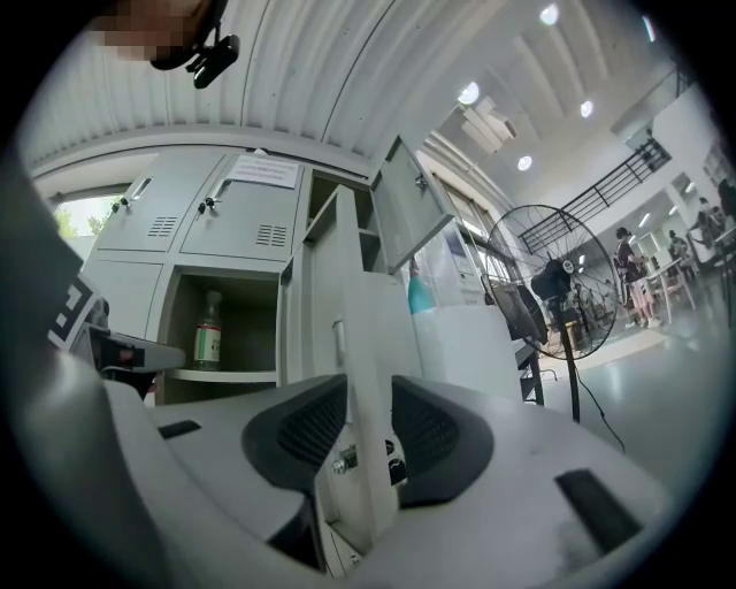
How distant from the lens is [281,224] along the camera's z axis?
40.5 cm

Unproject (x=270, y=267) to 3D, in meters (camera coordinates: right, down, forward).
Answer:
(-0.219, -0.049, 0.354)

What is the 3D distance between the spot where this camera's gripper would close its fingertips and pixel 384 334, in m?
0.309

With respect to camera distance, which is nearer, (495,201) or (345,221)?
(345,221)

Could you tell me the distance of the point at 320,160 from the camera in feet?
4.138

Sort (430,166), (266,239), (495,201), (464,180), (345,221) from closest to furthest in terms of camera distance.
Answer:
1. (345,221)
2. (266,239)
3. (430,166)
4. (464,180)
5. (495,201)

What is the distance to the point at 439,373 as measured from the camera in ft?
1.336

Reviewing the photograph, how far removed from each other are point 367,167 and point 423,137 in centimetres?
56.4

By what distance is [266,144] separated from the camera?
1.007m

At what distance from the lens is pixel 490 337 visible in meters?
0.550

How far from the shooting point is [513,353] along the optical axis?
60.5cm

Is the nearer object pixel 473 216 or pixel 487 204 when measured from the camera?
pixel 473 216

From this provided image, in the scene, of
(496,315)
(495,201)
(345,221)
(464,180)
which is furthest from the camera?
(495,201)

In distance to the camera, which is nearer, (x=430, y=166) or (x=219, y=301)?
(x=219, y=301)

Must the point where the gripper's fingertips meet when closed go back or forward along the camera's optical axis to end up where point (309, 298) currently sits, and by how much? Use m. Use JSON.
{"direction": "forward", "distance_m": 0.125}

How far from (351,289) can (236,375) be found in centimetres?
34.8

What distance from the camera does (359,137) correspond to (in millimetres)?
1271

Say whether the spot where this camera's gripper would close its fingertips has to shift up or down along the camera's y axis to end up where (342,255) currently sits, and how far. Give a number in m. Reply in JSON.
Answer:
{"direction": "up", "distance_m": 0.082}

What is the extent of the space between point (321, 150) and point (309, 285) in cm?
156.0

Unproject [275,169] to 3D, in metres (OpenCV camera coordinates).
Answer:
(-0.311, -0.397, 0.464)

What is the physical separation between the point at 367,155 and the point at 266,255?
5.465 feet

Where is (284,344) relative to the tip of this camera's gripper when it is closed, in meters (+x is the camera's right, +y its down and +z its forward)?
(-0.154, 0.052, 0.196)

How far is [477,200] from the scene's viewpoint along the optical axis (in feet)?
14.405

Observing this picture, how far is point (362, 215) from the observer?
779 millimetres

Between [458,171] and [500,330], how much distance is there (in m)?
4.712

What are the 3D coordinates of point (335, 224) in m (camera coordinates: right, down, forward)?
(-0.045, -0.085, 0.218)

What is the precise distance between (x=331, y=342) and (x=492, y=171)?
598.1cm
